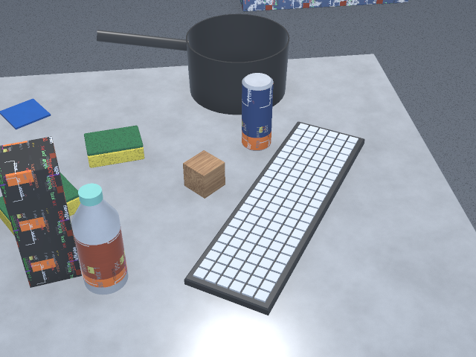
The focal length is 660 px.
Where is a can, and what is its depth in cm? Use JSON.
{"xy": [256, 111], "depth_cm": 112.9}
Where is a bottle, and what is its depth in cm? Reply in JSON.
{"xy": [99, 242], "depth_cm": 86.7}
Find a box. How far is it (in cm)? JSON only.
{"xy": [39, 210], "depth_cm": 86.2}
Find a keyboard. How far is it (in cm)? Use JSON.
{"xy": [276, 219], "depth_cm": 102.6}
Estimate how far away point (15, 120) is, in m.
1.26
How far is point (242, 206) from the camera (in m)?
1.05
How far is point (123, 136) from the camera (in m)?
1.17
